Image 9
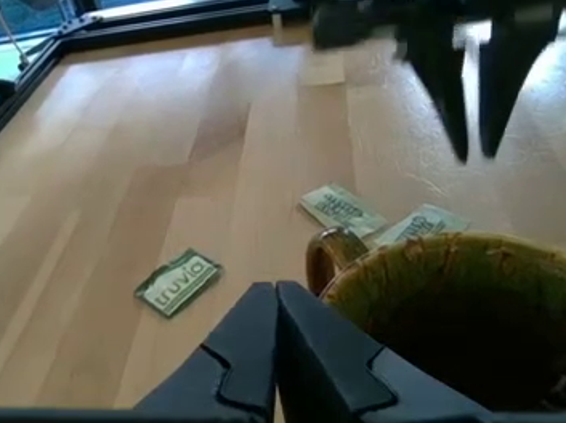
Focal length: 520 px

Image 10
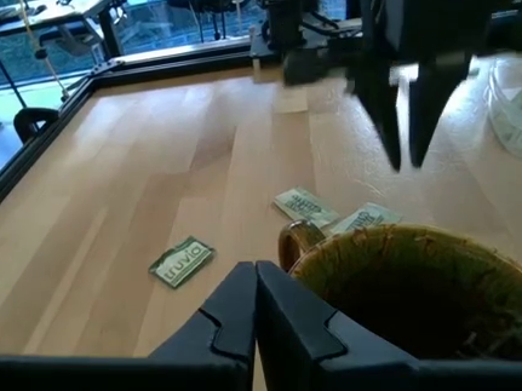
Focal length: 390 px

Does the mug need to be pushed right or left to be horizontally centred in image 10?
left
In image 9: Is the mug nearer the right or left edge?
right
